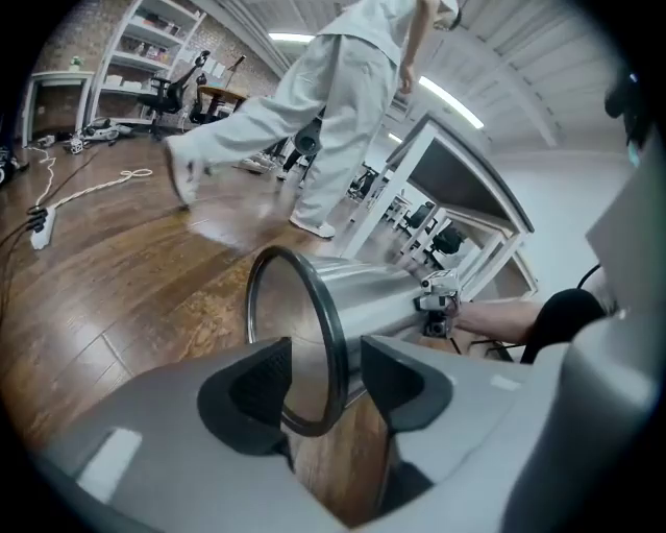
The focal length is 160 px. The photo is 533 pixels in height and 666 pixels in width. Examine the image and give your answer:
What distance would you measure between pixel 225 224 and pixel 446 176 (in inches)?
40.18

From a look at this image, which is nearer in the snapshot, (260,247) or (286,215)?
(260,247)

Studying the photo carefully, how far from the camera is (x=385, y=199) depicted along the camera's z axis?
0.579 metres

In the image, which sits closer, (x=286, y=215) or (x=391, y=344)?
(x=391, y=344)

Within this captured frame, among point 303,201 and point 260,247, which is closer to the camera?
point 260,247

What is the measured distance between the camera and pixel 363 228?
649 mm

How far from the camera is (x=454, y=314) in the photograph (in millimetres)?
282

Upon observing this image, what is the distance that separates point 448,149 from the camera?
0.402 m

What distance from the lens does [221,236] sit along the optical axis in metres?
0.440

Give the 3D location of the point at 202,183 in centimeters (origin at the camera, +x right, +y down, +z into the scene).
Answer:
(-70.9, -45.3, 64.7)

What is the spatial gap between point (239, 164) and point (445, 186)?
1.845 m

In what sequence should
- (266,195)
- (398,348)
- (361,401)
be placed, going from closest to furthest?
(398,348)
(361,401)
(266,195)

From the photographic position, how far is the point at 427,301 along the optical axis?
0.811ft

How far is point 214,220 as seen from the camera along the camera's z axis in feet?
1.566

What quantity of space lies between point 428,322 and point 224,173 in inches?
57.16

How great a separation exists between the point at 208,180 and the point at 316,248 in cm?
77.4

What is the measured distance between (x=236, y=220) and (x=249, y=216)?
0.093 meters

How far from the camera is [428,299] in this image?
24.7cm

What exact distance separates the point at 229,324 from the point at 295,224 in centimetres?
66.4

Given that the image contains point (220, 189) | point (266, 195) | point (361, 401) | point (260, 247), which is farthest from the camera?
point (266, 195)

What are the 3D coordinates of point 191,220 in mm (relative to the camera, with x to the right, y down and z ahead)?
(-470, -151, 405)

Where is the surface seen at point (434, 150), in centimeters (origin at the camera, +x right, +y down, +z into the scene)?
(40.5, -46.0, 47.9)

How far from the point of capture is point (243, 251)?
44.5 centimetres
